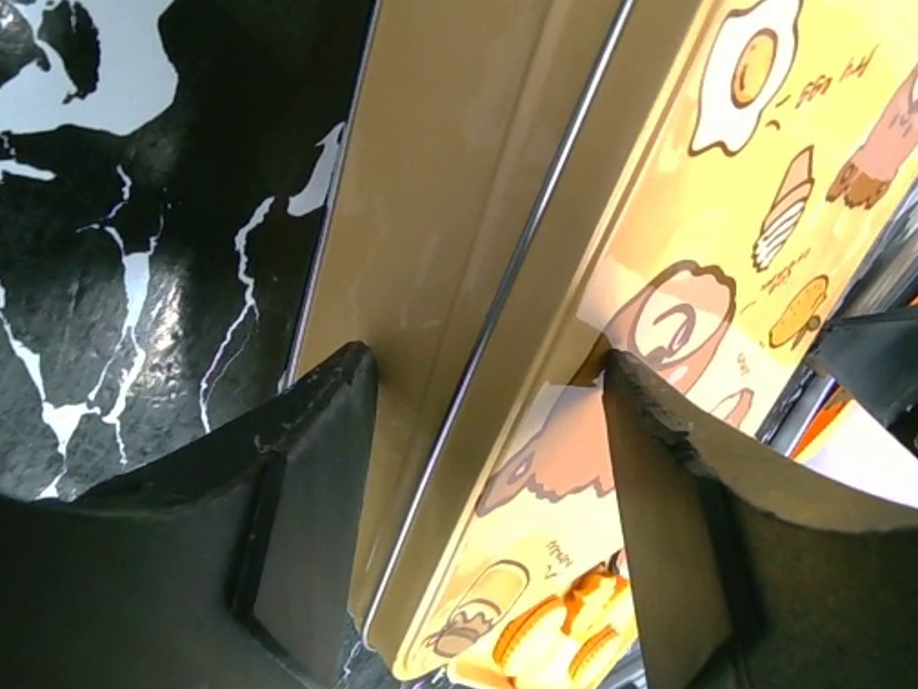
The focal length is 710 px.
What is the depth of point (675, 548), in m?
0.088
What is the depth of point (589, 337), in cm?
12.5
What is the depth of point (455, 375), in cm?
12.5
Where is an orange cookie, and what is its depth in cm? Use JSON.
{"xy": [529, 639], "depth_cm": 36.7}
